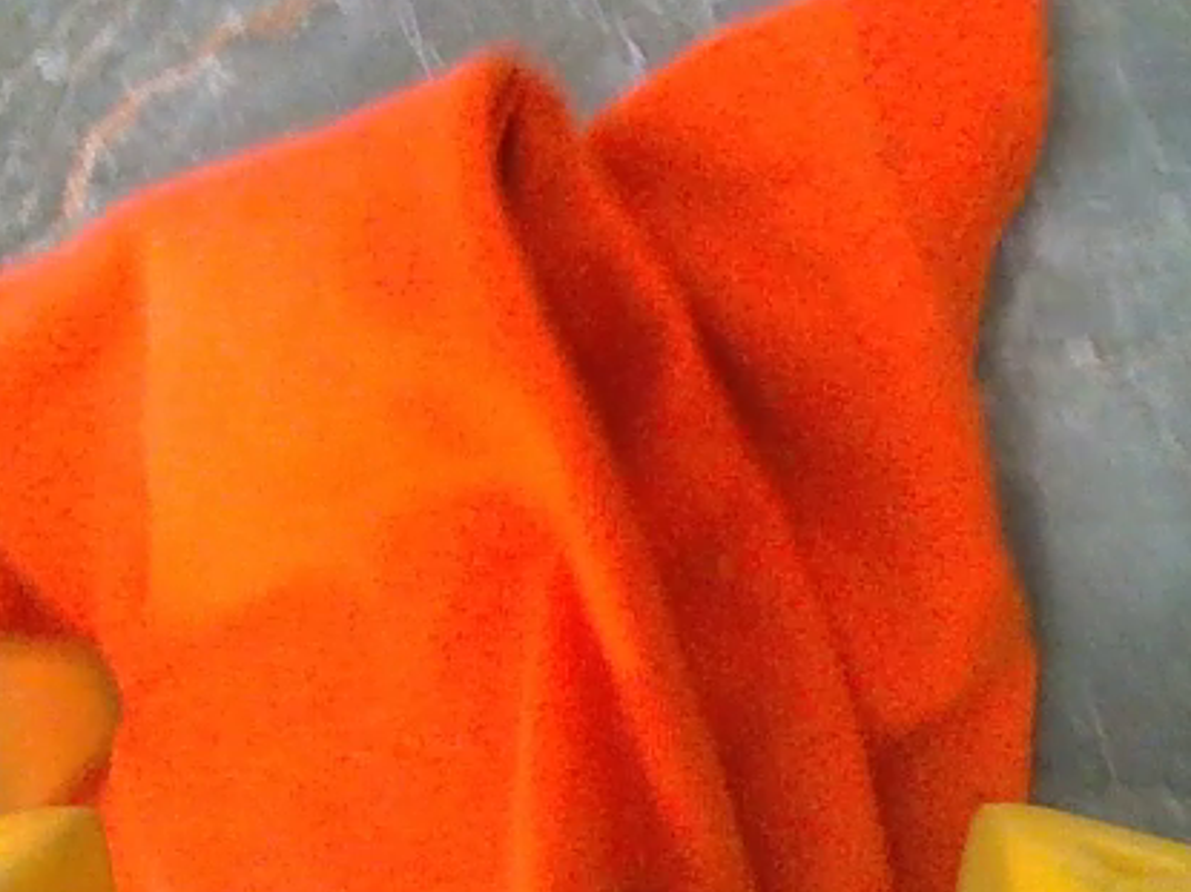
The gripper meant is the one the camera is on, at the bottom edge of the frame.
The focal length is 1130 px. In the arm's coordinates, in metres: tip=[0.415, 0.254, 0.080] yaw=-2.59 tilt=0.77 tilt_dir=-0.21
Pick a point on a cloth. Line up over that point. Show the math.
Cloth: at (463, 620)
Going straight down, the gripper lands at: (748, 760)
Gap right in the image: about -0.040 m
Gap up in the image: about 0.014 m
Image right, in the arm's axes = (cos(yaw), sin(yaw)) = (cos(-2.59), sin(-2.59)) = (-0.852, -0.524)
Image up, in the arm's axes = (-sin(yaw), cos(yaw)) = (0.524, -0.852)
Move = gap right * image right + gap up * image up = -0.040 * (-0.852, -0.524) + 0.014 * (0.524, -0.852) = (0.041, 0.009) m
Goal = tip + move = (0.415, 0.254) + (0.041, 0.009) = (0.456, 0.263) m
Distance to move = sqrt(0.041^2 + 0.009^2) = 0.042 m
Lined up before moving (within 0.02 m)? 0.042 >= 0.02, so no
